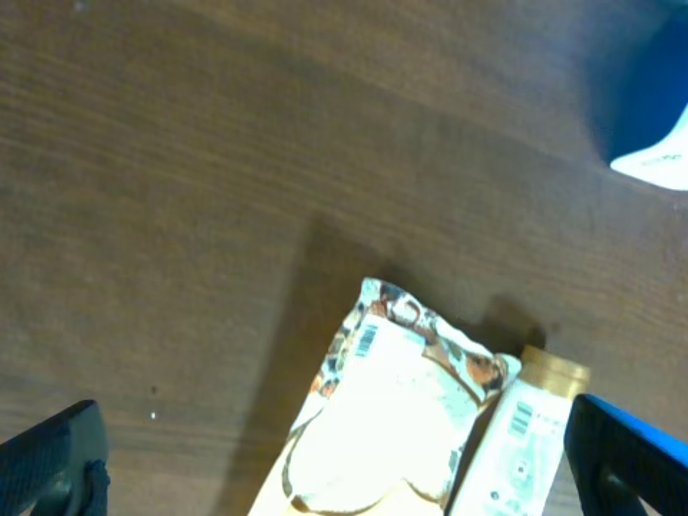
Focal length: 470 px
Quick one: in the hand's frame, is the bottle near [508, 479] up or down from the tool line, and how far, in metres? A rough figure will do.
0.21 m down.
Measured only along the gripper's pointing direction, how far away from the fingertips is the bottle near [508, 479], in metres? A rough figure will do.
0.15 m.
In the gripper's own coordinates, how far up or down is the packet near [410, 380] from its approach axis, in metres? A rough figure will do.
0.14 m down.
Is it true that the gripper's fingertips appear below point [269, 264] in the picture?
Yes.
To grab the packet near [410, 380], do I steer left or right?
Right.
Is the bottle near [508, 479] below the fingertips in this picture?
Yes.
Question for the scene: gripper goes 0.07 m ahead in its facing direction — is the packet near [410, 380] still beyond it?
Yes.
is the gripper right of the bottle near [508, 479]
No.
